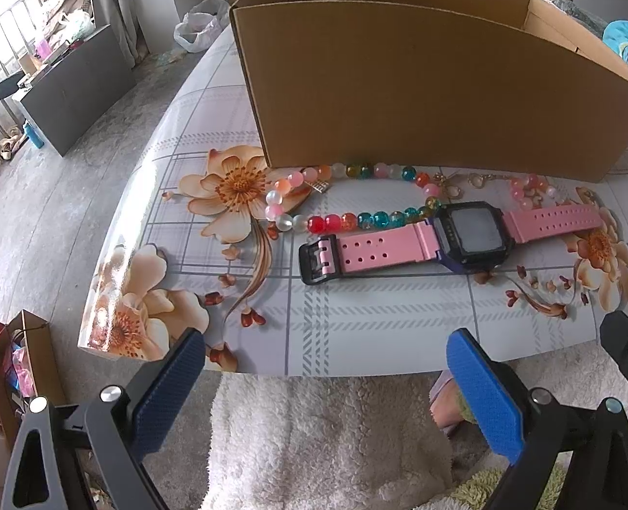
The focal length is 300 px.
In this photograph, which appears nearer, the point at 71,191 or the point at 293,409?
the point at 293,409

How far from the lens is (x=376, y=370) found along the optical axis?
0.14m

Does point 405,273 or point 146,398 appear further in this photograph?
point 405,273

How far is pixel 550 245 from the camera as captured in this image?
0.16 m

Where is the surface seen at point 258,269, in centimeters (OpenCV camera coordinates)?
(-3.0, 0.8, 16.3)

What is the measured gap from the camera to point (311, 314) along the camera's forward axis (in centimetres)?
15.1

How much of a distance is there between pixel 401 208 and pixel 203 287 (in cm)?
12.6

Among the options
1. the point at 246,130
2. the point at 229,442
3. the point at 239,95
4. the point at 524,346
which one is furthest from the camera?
the point at 239,95

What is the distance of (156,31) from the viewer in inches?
47.35

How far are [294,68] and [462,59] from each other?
93 millimetres

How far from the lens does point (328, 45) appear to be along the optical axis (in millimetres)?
123

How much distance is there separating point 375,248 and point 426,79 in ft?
0.33

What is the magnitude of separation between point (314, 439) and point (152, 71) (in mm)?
1760

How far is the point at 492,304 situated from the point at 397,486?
0.447 ft

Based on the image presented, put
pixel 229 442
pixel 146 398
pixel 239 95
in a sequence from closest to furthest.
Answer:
1. pixel 146 398
2. pixel 229 442
3. pixel 239 95

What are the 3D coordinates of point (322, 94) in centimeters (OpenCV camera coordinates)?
(0.4, -9.0, 15.0)

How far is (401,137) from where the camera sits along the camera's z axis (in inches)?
6.87

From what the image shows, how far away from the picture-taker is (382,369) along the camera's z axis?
5.36 inches

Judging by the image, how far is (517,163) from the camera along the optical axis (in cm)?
18.2

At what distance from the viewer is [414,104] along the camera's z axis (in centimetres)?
15.4

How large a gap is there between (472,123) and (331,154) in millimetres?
97

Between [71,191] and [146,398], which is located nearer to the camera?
[146,398]

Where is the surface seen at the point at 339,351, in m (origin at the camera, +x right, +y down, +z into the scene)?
(0.012, 0.047, 0.142)
